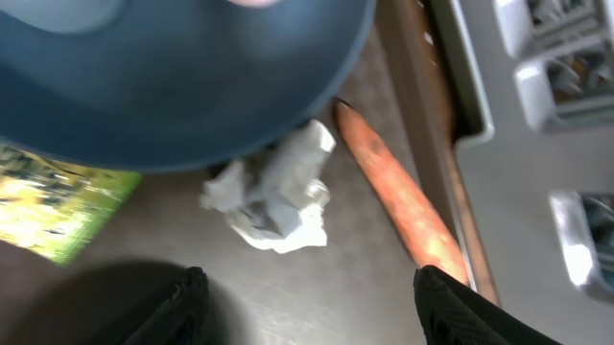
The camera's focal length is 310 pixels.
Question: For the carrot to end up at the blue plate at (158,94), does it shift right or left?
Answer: left

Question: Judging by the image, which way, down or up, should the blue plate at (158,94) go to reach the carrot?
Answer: down

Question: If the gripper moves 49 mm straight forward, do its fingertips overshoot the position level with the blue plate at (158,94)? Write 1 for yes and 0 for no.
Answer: 0

